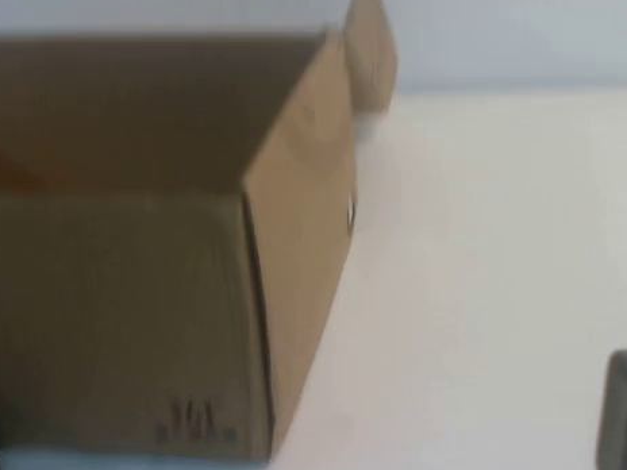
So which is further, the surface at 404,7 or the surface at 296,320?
surface at 404,7
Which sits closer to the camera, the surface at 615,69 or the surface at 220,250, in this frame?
surface at 220,250
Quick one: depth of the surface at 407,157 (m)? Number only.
0.637
